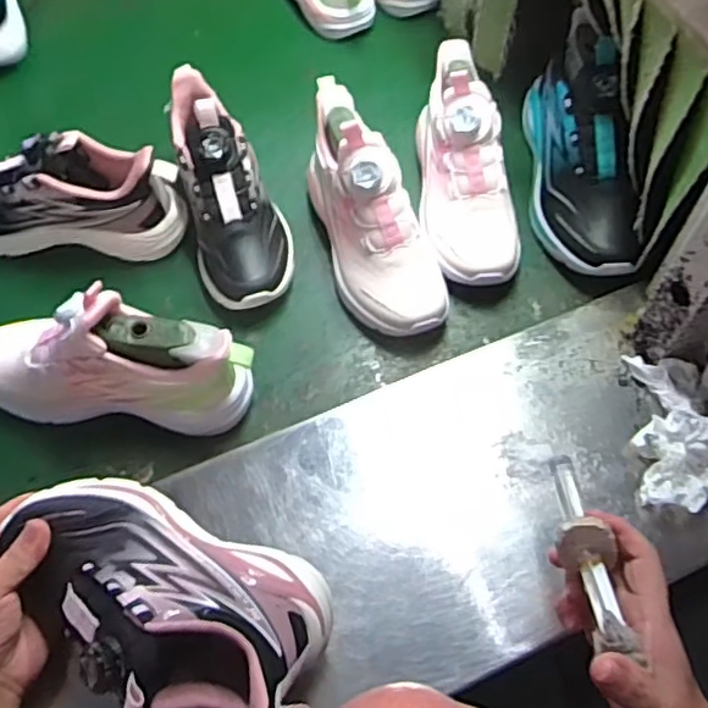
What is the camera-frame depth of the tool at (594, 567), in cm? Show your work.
Edge pixels: (559, 455), (618, 653)
Physical size parallel to the image plane ~ 12.7 cm
Size in pixels = sqrt((618 - 559)**2 + (653 - 455)**2) = 207 px
Focal length ~ 720 px
Depth = focal length * physical size / size in pixels = 720 * 12.7 / 207 = 44.2 cm
